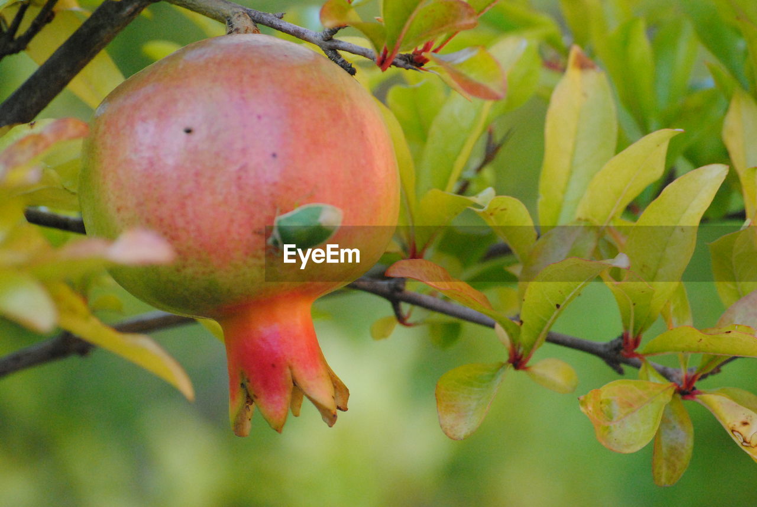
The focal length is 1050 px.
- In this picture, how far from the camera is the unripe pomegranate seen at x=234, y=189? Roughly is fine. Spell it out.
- Twenty-one centimetres
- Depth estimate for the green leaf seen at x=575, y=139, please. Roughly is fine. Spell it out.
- Thirty-two centimetres
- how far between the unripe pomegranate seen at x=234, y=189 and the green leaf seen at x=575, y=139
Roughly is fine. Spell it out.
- Fourteen centimetres
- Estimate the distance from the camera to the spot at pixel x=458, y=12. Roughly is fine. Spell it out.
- Twenty-three centimetres
